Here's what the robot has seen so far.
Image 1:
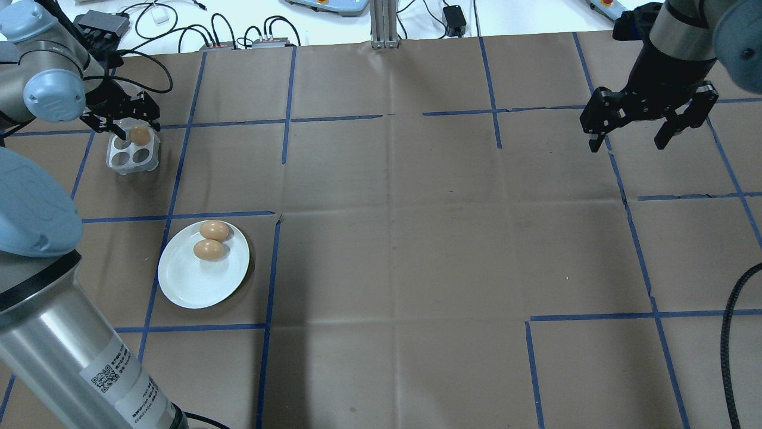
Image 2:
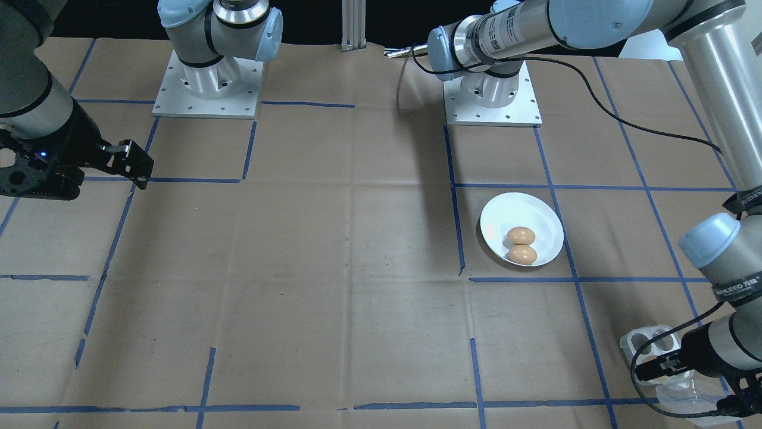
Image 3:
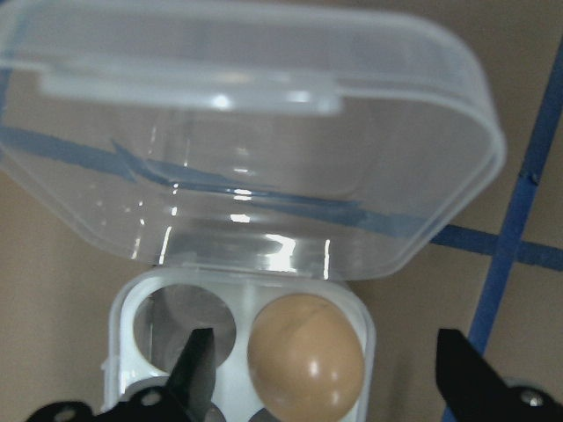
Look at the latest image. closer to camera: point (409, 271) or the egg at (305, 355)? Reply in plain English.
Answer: Depth-wise, of point (409, 271) and the egg at (305, 355), the nearer is the egg at (305, 355).
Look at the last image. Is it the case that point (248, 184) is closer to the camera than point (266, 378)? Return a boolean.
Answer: False
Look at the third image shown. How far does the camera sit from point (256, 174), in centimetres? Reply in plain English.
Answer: From where the picture was taken, point (256, 174) is about 17.7 centimetres away.
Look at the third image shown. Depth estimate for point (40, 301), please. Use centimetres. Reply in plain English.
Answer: Along the camera's viewing axis, point (40, 301) is 18.9 centimetres out.
